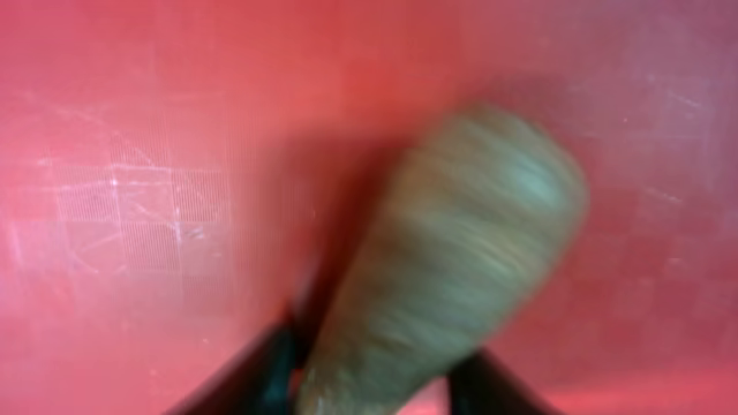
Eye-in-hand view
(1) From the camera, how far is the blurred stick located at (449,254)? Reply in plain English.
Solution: Roughly 75 mm.
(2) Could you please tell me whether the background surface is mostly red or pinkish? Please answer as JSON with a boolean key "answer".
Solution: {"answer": true}
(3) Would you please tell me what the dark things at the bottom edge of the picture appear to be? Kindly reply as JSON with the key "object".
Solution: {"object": "gripper fingers"}
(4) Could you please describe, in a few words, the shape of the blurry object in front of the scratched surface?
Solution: Elongated with a rounded end
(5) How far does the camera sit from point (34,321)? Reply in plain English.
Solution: About 94 mm.
